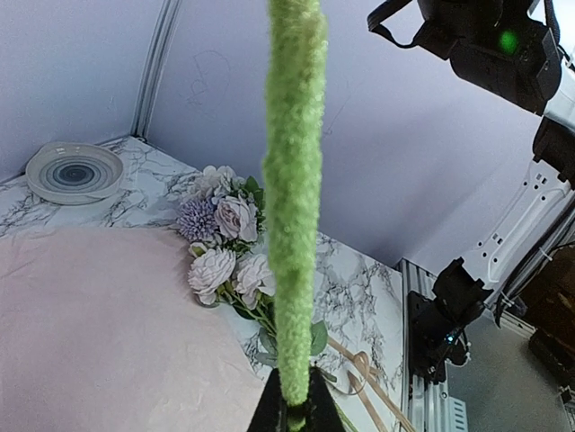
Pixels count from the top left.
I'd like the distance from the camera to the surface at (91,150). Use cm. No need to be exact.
Roughly 50 centimetres from the viewpoint.
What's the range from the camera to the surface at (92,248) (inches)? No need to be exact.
Estimated at 14 inches.
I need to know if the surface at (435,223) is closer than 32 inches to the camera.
Yep
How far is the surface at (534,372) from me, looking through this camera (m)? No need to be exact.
Looks like 0.48 metres.
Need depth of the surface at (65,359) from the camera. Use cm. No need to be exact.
That's 22 centimetres.
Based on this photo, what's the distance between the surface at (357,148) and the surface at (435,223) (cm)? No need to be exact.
Estimated: 24 centimetres.
